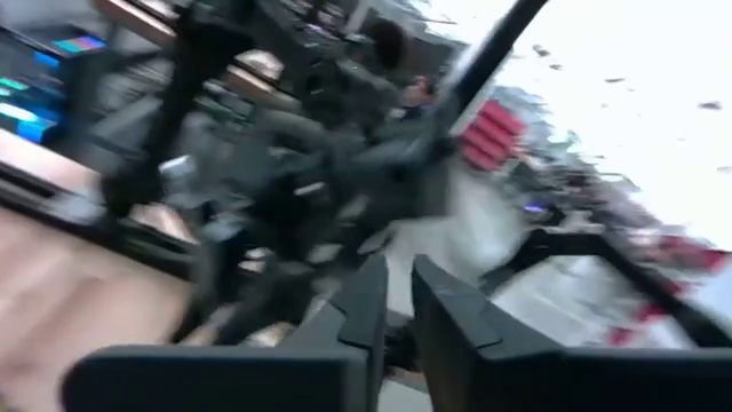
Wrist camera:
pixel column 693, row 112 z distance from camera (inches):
129.5
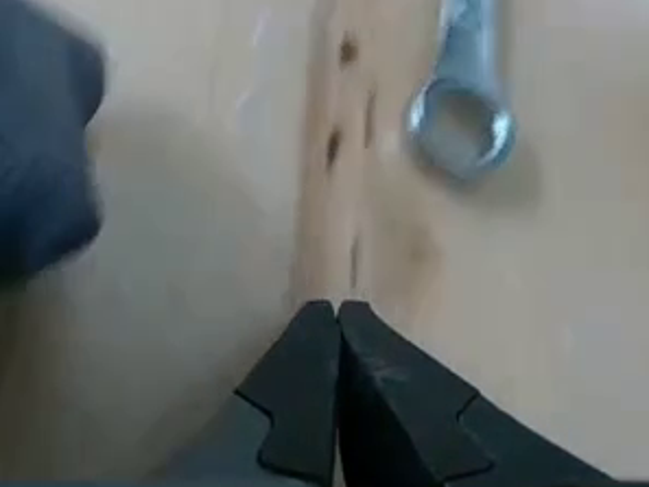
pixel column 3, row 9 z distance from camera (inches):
2.8
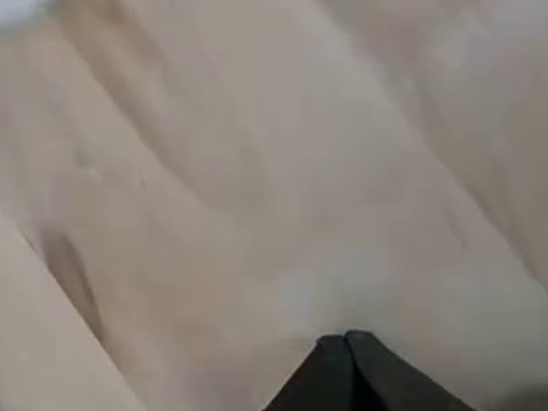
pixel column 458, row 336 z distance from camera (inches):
3.7
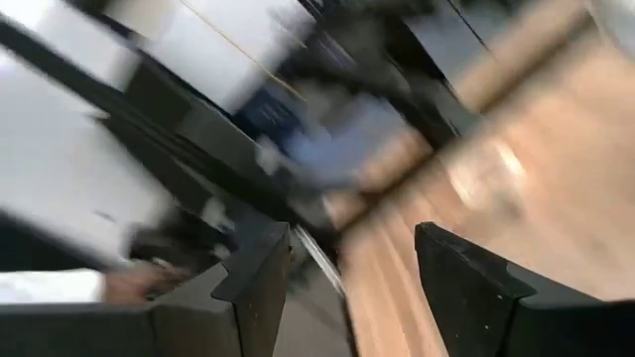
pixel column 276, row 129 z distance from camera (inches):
123.9
